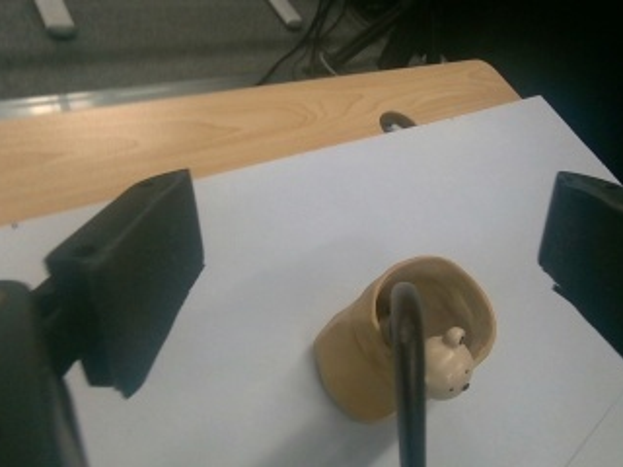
Say how far the spot at (452,279) is from the little cup located at (390,359). In inches, please.
Answer: 2.8
Please identify which of the little cup located at (390,359) and the spot at (452,279) is nearest the camera.
Answer: little cup located at (390,359)
Distance from camera to the spot at (398,207) minus distance to the spot at (73,193): what is it? In inches, please.
Answer: 2.4
Estimate the distance from the camera to the pale toy bear located at (444,360). In inches, please.
Answer: 6.9
please estimate depth for the spot at (182,41)
In inches, please.
Answer: 54.1
Do you think the spot at (444,106) or the spot at (0,115) is closer to the camera?
Answer: spot at (444,106)
How far away does the spot at (437,267) sit from the point where this was shot? In inches, please.
Answer: 9.4
